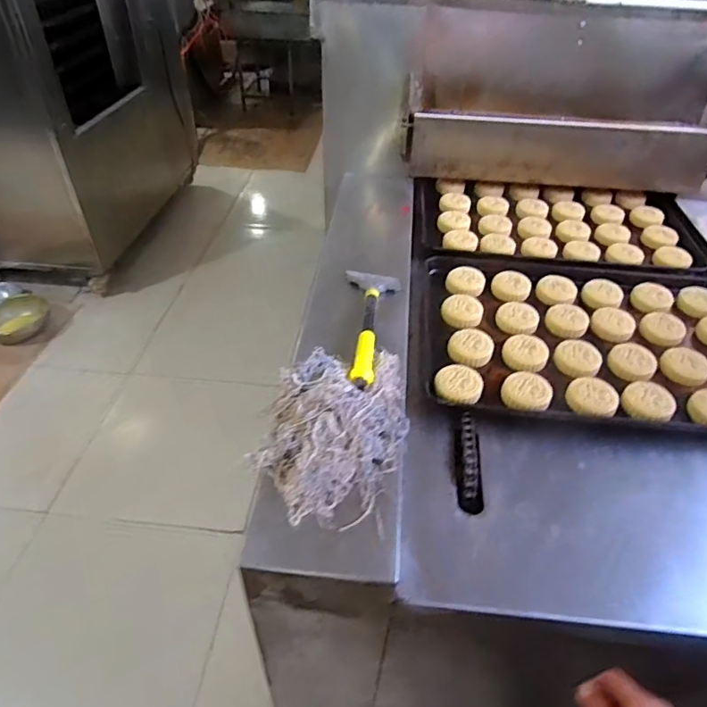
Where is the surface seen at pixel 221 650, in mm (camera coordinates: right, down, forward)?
(-315, 711, 1269)

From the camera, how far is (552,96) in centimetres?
115.3

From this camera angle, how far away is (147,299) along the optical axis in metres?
2.18

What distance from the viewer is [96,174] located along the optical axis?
2.15 meters

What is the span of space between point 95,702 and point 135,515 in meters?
0.53

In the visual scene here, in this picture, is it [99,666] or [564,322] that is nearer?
[564,322]

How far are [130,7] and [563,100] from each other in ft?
6.75

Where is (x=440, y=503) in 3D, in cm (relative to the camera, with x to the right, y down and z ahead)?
(11.6, 19.8, 69.2)

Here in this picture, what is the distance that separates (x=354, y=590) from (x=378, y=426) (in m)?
0.20

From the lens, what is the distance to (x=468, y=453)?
73.1 centimetres

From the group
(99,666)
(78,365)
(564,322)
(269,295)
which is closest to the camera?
(564,322)

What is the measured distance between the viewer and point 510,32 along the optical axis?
3.509 ft

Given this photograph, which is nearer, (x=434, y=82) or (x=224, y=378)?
(x=434, y=82)

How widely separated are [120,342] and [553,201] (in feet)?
5.46

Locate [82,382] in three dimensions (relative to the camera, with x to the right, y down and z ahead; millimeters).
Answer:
(-1018, 109, 1983)

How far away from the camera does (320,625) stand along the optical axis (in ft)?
2.19

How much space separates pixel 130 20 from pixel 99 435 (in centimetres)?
182.3

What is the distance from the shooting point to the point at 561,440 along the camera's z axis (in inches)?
29.55

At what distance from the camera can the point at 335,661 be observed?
0.74m

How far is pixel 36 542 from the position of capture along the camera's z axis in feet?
4.89

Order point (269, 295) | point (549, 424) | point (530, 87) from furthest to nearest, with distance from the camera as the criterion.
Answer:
point (269, 295), point (530, 87), point (549, 424)

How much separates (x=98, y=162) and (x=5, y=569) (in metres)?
1.56

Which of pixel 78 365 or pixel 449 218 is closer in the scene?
pixel 449 218
